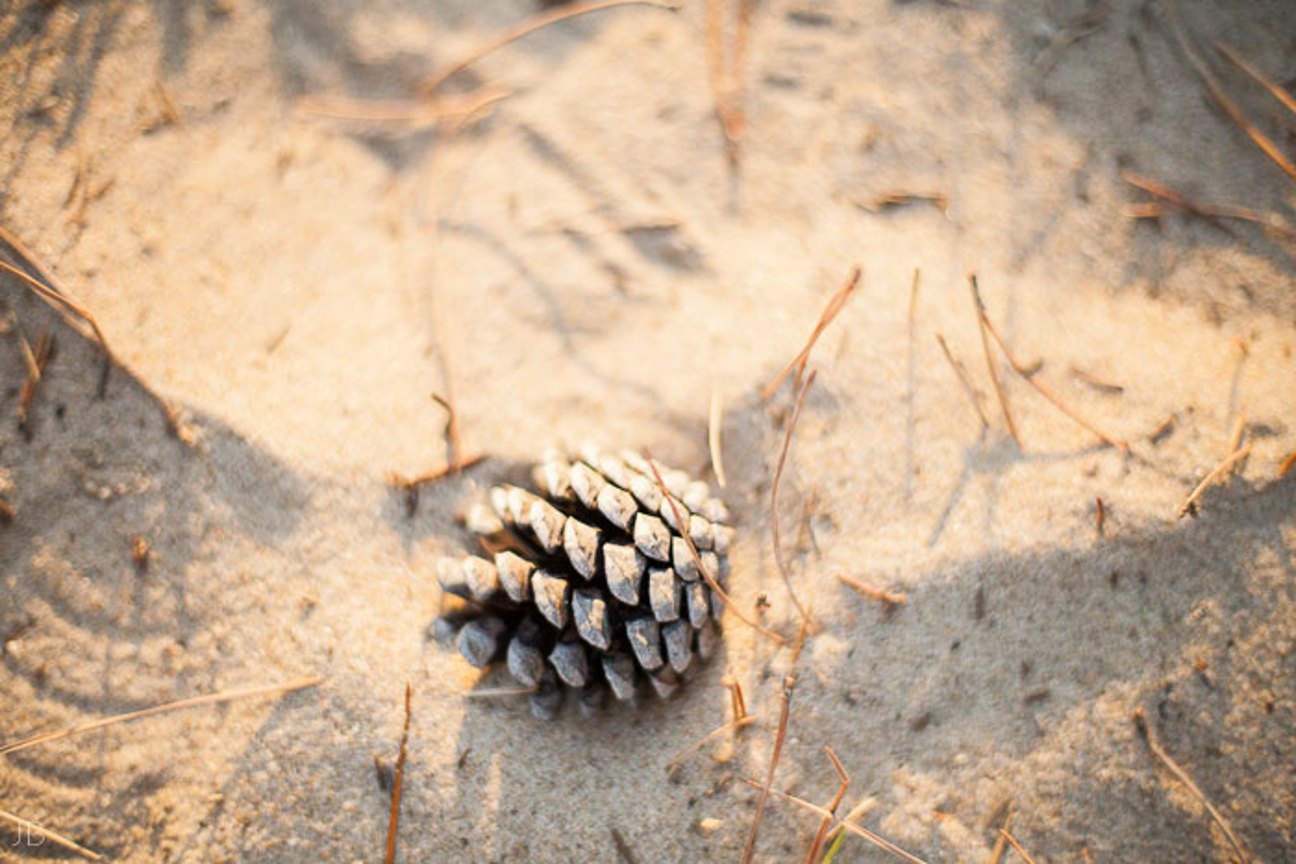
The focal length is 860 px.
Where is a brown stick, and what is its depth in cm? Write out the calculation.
Location: (774, 494)
Edge pixels: (802, 620), (811, 370)
Apparent size = sqrt((811 - 802)^2 + (620 - 370)^2) = 250 px
Physical size: about 4.9 cm
Depth = focal length * physical size / apparent size = 860 * 4.9 / 250 = 16.9 cm
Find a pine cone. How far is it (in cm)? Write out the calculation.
Location: (591, 581)
Edge pixels: (436, 626), (732, 537)
Apparent size = sqrt((732 - 436)^2 + (626 - 537)^2) = 309 px
Physical size: about 5.6 cm
Depth = focal length * physical size / apparent size = 860 * 5.6 / 309 = 15.6 cm
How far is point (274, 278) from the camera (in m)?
0.18
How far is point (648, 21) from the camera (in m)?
0.19
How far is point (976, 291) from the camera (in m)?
0.17
